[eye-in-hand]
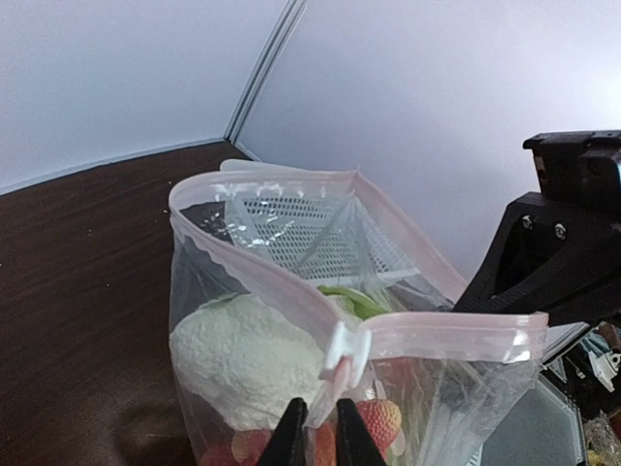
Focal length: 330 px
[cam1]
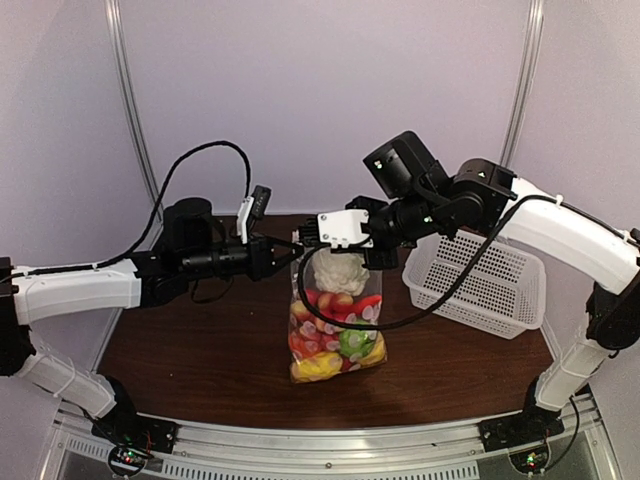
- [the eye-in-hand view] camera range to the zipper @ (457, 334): 10.1 cm
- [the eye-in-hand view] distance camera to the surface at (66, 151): 42.8 cm
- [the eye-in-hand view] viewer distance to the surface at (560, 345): 63.2 cm
